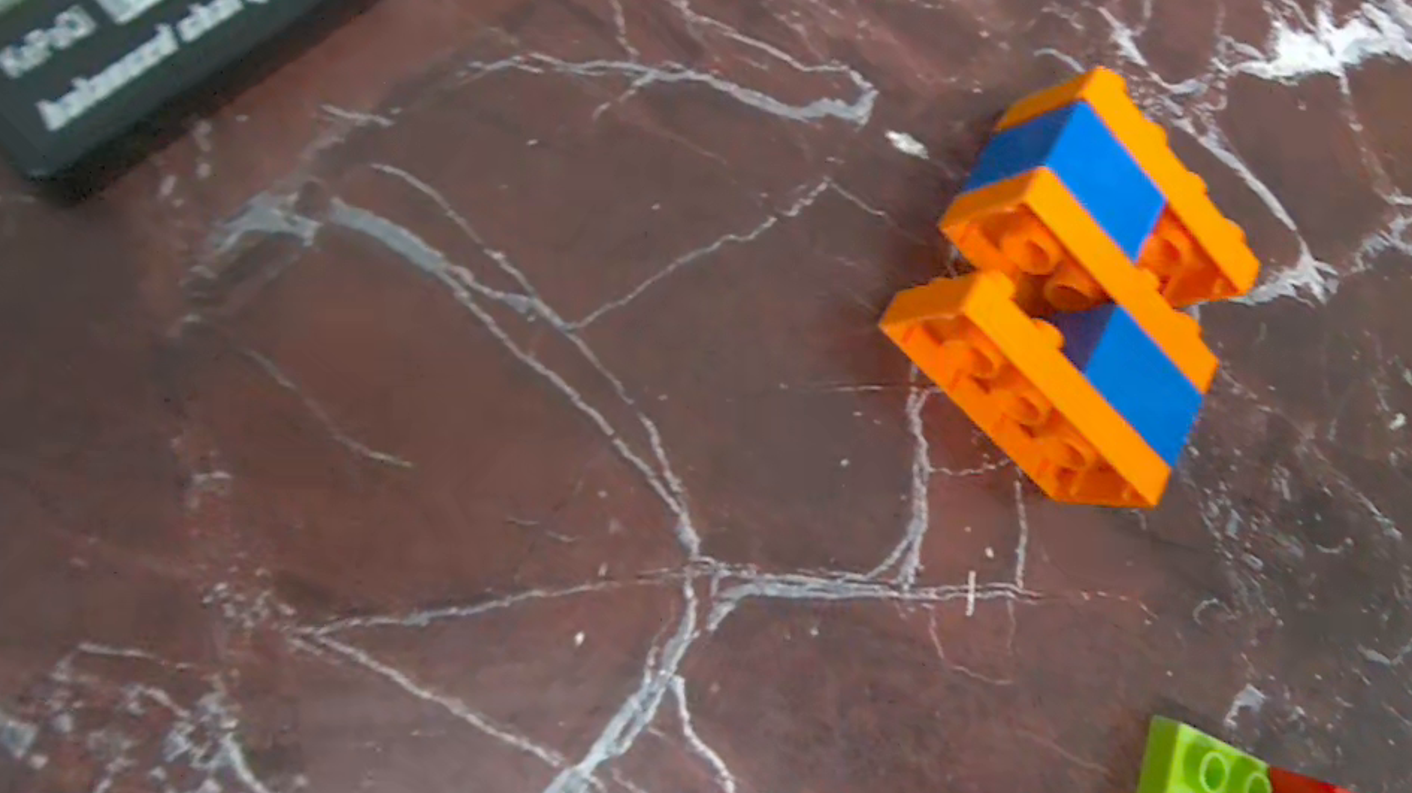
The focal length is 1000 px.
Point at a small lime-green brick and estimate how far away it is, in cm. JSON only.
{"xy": [1199, 790], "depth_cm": 23.9}
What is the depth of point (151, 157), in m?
0.17
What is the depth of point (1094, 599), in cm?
24.7
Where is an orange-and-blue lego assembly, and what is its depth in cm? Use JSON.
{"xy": [1060, 342], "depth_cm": 21.6}
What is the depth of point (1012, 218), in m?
0.23
